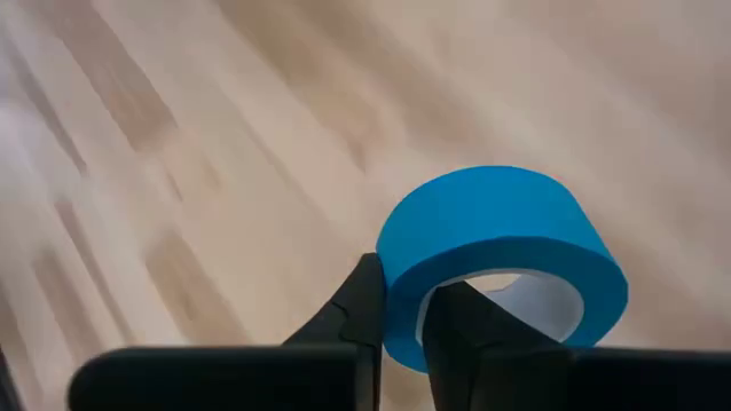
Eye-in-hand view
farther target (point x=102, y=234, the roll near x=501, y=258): Point x=102, y=234.
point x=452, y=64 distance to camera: 27.7 centimeters.
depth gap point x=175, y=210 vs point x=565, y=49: 4.7 centimeters.
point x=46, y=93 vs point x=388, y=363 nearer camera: Point x=388, y=363.
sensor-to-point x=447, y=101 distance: 27.0 centimeters.
